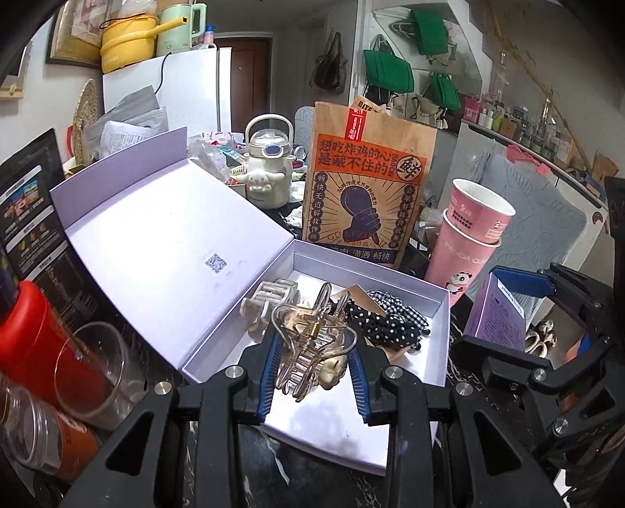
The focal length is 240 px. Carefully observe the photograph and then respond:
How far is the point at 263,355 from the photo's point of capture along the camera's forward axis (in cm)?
8.8

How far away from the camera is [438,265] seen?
11.06 inches

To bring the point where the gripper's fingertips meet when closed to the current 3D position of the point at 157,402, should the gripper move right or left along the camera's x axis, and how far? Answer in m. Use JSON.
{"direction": "left", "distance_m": 0.049}

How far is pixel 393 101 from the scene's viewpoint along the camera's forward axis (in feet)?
5.127

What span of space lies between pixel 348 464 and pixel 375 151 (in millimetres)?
322

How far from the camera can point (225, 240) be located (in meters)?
0.268

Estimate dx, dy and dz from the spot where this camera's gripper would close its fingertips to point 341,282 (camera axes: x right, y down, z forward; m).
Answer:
(0.043, -0.010, 0.202)

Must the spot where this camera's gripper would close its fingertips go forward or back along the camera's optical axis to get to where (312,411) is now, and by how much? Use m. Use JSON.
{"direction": "forward", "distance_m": 0.076}

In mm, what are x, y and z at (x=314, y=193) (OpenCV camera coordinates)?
(3, -88, 286)

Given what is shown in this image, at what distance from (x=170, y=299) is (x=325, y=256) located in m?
0.201

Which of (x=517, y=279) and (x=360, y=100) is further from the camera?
(x=360, y=100)

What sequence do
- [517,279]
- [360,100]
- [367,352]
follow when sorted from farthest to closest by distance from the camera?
[360,100]
[517,279]
[367,352]

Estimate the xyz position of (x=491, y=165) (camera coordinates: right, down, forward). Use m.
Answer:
(0.624, -0.343, 0.603)

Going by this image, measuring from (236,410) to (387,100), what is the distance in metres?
2.079

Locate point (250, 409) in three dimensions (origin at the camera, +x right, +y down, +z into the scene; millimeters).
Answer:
(-20, 46, 65)

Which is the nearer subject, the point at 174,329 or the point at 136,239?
the point at 174,329

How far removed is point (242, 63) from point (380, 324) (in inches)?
154.89

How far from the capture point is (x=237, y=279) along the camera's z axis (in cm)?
24.9

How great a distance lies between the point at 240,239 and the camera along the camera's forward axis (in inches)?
11.00

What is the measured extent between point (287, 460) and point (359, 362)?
0.558ft

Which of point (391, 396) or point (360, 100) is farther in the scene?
point (360, 100)

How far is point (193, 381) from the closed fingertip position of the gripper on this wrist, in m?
0.127

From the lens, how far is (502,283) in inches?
5.69

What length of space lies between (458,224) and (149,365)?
1.307 ft

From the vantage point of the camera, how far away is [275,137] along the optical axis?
0.413 metres

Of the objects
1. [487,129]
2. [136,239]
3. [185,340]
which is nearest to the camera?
[185,340]

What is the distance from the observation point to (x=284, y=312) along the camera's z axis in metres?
0.115
